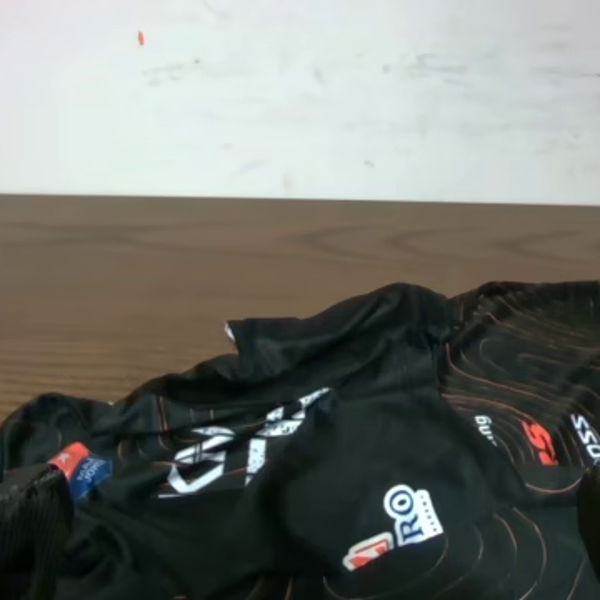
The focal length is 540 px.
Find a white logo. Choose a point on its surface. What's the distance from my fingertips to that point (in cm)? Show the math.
Where the fingertips would meet: pixel (321, 492), depth ≈ 9.5 cm
White logo: pixel (410, 509), depth ≈ 27.7 cm
Forward = object depth - fingertip depth = 27.7 - 9.5 = 18.2 cm
Right of the fingertips ≈ 4.4 cm
Down from the fingertips ≈ 7.3 cm
Distance = sqrt(forward^2 + right^2 + down^2) = sqrt(18.2^2 + 4.4^2 + 7.3^2) = 20.1 cm
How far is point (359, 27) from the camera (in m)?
0.508
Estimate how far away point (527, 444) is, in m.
0.317
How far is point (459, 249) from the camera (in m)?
0.516
